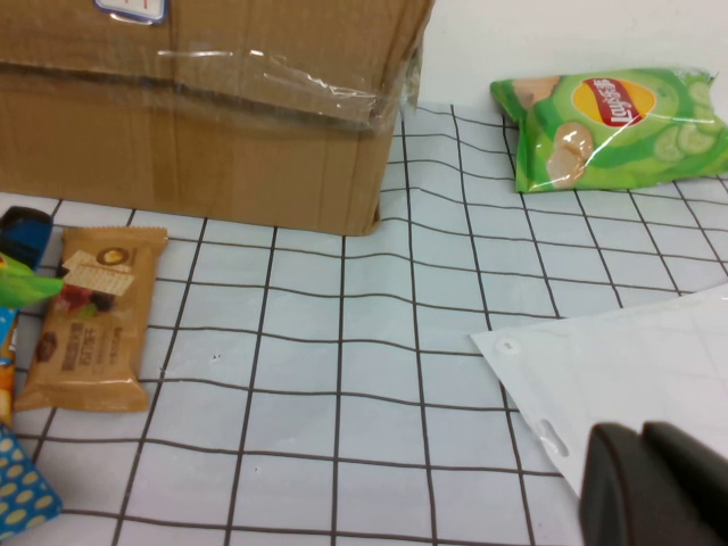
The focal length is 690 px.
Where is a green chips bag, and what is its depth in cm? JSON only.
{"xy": [615, 130], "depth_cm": 54.5}
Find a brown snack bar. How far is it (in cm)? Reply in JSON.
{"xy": [84, 369], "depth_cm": 35.1}
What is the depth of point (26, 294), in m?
0.345
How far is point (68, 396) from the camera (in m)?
0.346
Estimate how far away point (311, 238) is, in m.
0.474
